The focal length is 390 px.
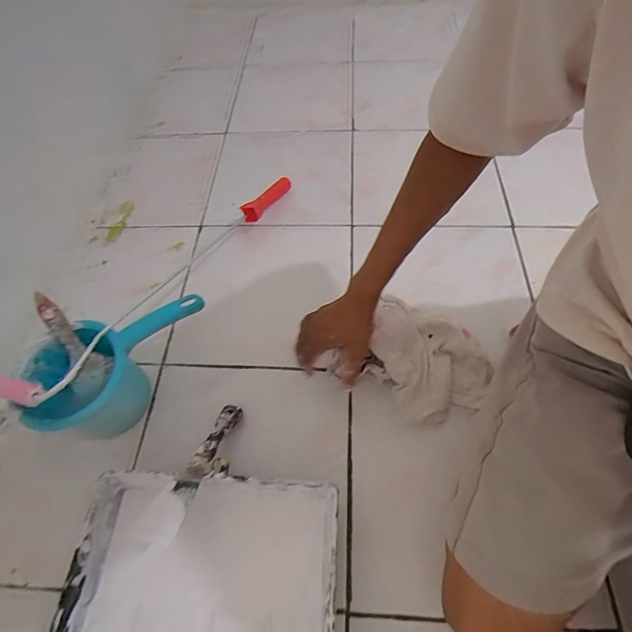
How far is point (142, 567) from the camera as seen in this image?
457 mm

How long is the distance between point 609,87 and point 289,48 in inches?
45.62

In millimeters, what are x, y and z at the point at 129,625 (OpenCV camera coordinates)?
(-208, 344, 432)

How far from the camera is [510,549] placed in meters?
0.351

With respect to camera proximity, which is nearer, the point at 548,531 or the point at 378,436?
the point at 548,531

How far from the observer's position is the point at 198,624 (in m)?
0.427

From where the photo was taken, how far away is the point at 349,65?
3.497ft

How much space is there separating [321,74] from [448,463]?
3.427ft

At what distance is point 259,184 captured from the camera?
839mm

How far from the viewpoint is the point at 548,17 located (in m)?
0.208

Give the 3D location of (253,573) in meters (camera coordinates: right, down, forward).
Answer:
(-0.072, 0.300, 0.454)

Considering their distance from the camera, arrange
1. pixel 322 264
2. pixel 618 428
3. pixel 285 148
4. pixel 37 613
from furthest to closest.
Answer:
pixel 285 148
pixel 322 264
pixel 37 613
pixel 618 428

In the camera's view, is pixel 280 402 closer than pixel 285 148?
Yes

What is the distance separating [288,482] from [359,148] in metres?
0.722

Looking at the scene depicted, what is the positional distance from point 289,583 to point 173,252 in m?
0.581

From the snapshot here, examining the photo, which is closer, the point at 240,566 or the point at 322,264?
the point at 240,566

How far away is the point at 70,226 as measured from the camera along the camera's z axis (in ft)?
2.573

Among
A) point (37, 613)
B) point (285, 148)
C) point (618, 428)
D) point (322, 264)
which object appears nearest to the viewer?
point (618, 428)

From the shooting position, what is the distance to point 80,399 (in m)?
0.563

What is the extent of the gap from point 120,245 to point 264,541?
601mm

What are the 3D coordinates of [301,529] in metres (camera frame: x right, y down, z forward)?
(-0.017, 0.262, 0.477)

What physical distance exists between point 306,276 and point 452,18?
1.146 meters

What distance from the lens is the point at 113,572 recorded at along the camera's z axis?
459 mm
